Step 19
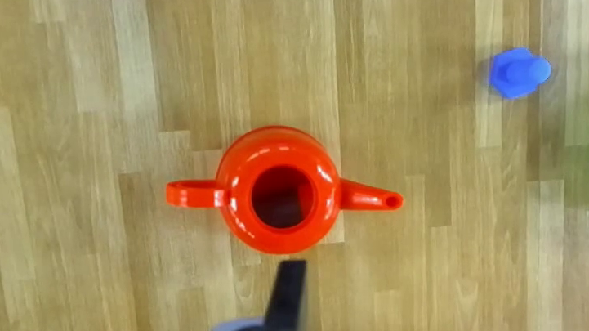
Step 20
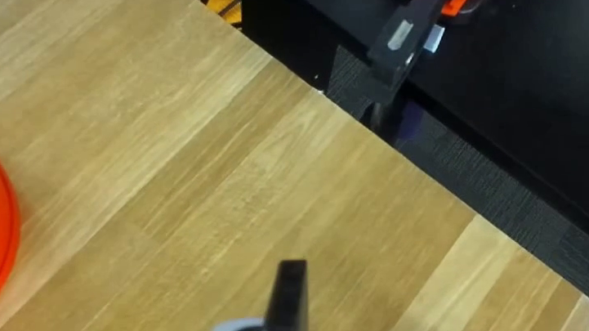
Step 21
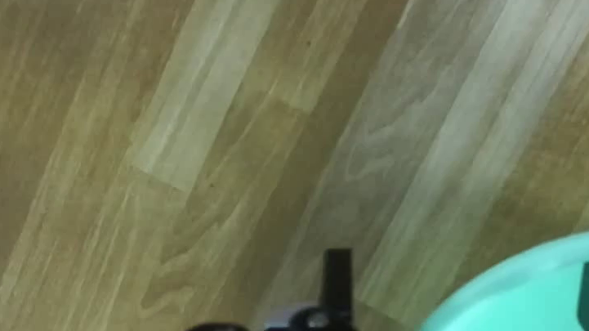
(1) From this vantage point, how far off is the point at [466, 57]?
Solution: roughly 197 millimetres
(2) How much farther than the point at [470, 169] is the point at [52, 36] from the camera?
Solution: roughly 37 millimetres
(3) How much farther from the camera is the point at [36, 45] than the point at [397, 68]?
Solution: roughly 33 millimetres
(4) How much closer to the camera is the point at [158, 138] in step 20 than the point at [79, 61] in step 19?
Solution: 233 millimetres
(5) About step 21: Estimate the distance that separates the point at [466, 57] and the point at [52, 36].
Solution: roughly 150 millimetres
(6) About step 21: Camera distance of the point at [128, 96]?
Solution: roughly 228 millimetres
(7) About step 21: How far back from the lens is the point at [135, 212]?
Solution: roughly 229 millimetres
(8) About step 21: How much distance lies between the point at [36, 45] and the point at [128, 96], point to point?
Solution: roughly 40 millimetres
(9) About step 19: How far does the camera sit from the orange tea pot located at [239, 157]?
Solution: roughly 493 millimetres
